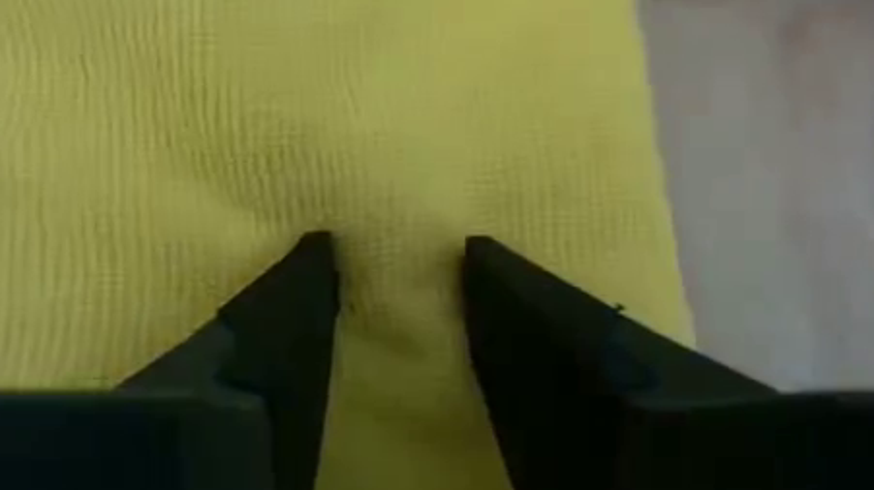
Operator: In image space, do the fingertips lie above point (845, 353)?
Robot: Yes.
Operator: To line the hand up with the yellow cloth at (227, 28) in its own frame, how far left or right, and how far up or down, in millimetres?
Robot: To line the gripper up with the yellow cloth at (227, 28) in its own frame, it should move 33 mm left and 38 mm up.
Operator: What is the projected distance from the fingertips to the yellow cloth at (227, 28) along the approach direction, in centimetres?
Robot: The approach depth from the fingertips to the yellow cloth at (227, 28) is about 2.7 cm.
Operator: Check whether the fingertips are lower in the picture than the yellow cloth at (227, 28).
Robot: Yes.
